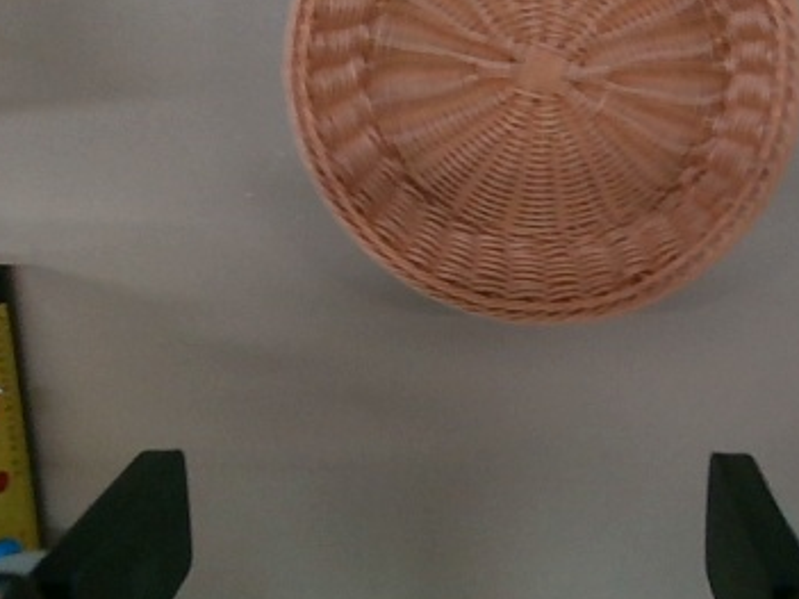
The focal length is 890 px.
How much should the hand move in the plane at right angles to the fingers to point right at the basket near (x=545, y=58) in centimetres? right by 2.9 cm, then up by 6.5 cm
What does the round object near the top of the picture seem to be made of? It seems to be made of woven wicker or a similar wicker-like material.
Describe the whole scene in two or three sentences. A round, shallow, orange-brown basket sits on a plain grey surface near the top of the view, partly cut off by the edge. Two dark gripper fingers show at the lower left and lower right corners. At the left edge there is part of a yellow object with a black border and small red and blue spots.
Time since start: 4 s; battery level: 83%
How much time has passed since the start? 4 seconds
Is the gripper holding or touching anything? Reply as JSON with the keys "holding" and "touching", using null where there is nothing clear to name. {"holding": null, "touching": null}
